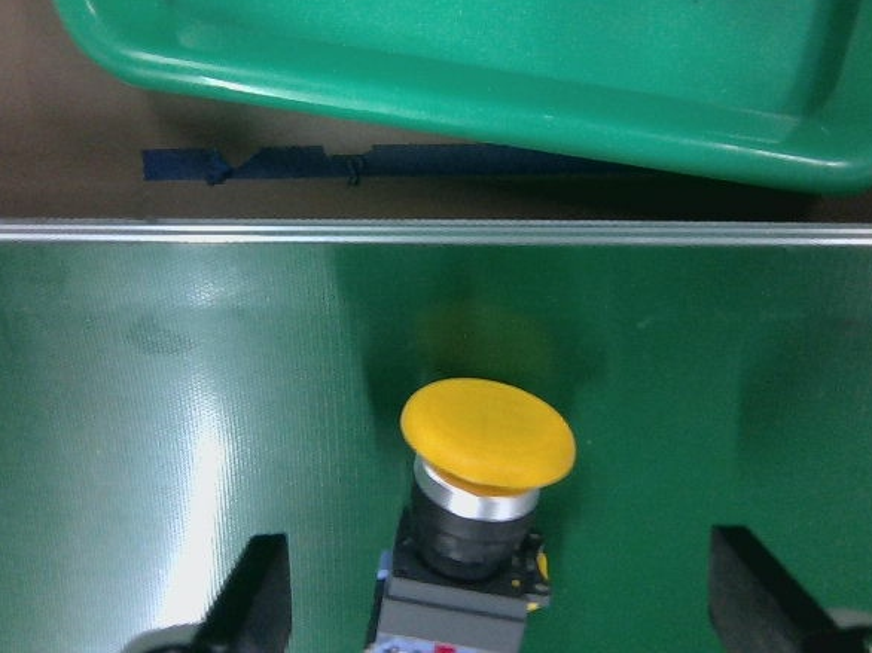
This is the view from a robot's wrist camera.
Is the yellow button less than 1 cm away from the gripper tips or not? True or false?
False

